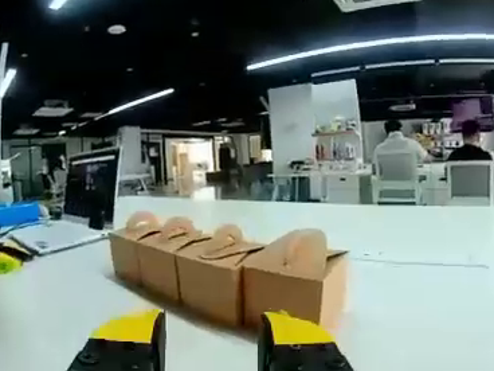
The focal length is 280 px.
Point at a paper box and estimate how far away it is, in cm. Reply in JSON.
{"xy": [157, 250], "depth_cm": 39.3}
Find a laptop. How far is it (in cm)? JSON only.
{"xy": [91, 172], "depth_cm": 87.2}
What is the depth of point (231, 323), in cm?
31.2
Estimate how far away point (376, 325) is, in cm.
26.2
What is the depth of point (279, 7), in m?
2.59
